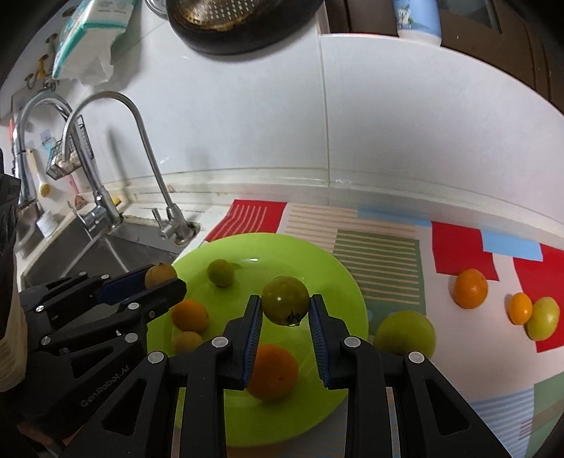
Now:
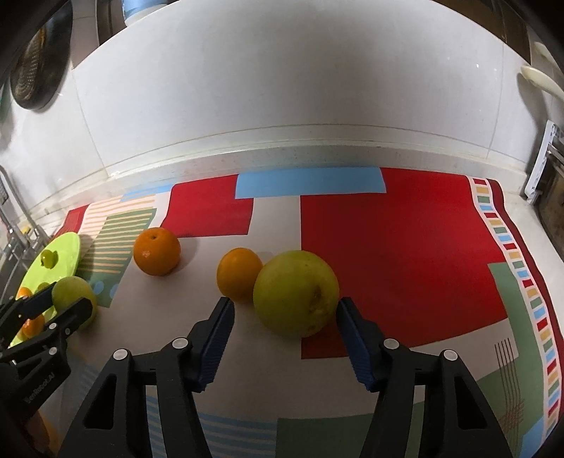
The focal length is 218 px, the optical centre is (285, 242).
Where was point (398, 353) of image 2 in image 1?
on the gripper
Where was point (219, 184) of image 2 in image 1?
[468, 233]
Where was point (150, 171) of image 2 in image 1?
[402, 198]
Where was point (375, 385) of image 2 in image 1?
on the gripper
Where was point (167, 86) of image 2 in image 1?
[450, 130]
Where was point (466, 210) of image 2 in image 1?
out of view
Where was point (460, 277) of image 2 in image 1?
out of view
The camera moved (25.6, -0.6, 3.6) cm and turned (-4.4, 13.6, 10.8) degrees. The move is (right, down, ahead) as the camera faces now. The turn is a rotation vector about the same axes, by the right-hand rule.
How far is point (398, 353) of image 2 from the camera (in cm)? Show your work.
Same point in image 1: it moves with the camera, so can't triangulate
Depth ≈ 6.7 cm
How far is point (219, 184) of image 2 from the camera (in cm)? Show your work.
Same point in image 1: (468, 233)
Lens distortion: too large to triangulate
Depth ≈ 22.9 cm
